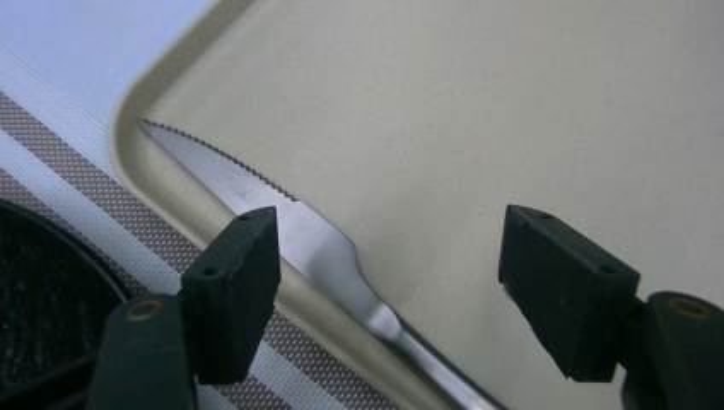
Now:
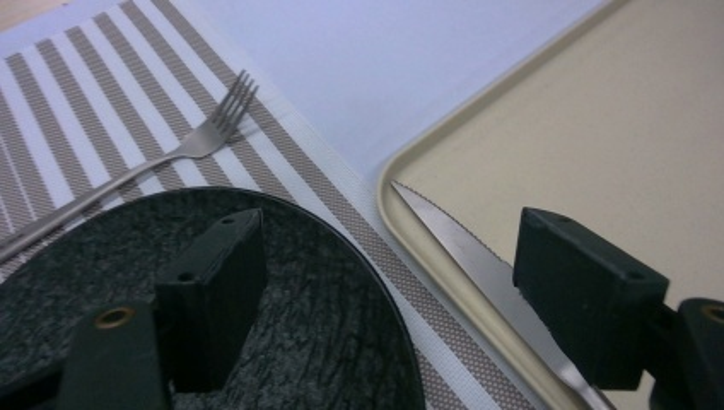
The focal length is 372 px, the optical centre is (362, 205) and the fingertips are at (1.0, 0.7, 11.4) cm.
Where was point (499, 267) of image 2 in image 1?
[291, 209]
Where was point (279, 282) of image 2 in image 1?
out of view
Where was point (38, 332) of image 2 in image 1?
out of view
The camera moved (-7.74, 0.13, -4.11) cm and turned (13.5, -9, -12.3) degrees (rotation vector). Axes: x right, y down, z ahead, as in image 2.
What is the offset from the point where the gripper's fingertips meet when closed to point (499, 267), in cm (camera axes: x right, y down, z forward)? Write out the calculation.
Match in image 1: (291, 209)
Lens distortion: small
With the camera's turn undone = (291, 209) rotated by (-13.5, 9, 12.3) degrees = (340, 288)
Parallax in x = 340 - 499 = -159 px
Pixels from centre = 340 - 362 = -22 px
Depth = (focal length * move right - pixels from centre * move ahead) / parallax = (372 * (-7.74) - (-22) * (-4.11)) / (-159) = (-2879.28 - 90.42) / (-159) = -2969.7 / (-159) = 18.7 cm
Right of the camera = (x - centre x) * depth / focal length = (499 - 362) * 18.7 / 372 = 6.9 cm
Down from the camera = (y - centre y) * depth / focal length = (267 - 205) * 18.7 / 372 = 3.1 cm
Offset = (right, down, depth) - fingertips = (6.9, 3.1, 18.7) - (1.0, 0.7, 11.4) = (5.9, 2.4, 7.3) cm
If I closed now, would that point be between the fingertips? no
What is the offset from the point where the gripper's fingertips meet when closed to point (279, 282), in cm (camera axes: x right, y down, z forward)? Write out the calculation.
Match in image 1: out of view, so can't triangulate
Depth: about 17.6 cm
Right of the camera = (x - centre x) * depth / focal length = (279 - 362) * 17.6 / 372 = -3.9 cm
Down from the camera = (y - centre y) * depth / focal length = (282 - 205) * 17.6 / 372 = 3.6 cm
Offset = (right, down, depth) - fingertips = (-3.9, 3.6, 17.6) - (1.0, 0.7, 11.4) = (-4.9, 2.9, 6.2) cm
If I closed now, would that point be between the fingertips? no
